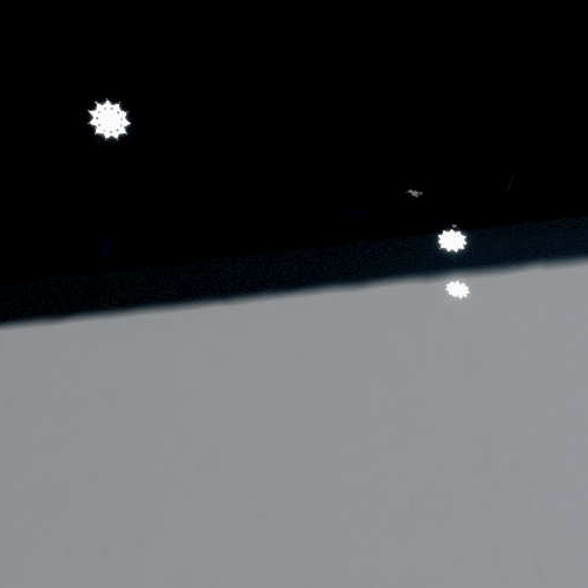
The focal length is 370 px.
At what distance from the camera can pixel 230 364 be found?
9.01ft

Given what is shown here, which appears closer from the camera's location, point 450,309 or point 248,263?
point 450,309

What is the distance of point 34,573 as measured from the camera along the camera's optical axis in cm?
191

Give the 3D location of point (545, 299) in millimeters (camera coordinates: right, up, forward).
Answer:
(1918, -53, 3029)

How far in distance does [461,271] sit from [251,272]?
1778 millimetres

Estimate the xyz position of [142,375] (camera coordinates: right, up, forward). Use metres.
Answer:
(-1.14, -0.61, 2.69)

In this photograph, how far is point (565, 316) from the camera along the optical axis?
292 centimetres

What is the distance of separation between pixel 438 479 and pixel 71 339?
9.33ft

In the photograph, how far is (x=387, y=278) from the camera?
3229 millimetres

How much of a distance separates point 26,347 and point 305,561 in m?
2.64

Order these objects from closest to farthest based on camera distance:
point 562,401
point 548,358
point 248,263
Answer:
point 562,401, point 548,358, point 248,263

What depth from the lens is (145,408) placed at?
2531 mm

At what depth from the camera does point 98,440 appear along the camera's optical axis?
93.8 inches

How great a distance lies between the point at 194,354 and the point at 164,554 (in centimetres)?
128

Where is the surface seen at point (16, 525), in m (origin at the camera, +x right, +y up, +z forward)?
(-1.64, -1.37, 2.06)

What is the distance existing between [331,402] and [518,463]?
1110 mm

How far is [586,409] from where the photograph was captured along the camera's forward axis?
2451 millimetres

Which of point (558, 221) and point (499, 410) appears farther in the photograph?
point (558, 221)

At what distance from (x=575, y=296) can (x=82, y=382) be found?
3806 mm

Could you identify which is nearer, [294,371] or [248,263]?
[294,371]

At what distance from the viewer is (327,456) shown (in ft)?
7.52

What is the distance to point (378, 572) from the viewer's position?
1.92 meters

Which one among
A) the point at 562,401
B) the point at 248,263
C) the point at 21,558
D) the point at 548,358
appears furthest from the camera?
the point at 248,263
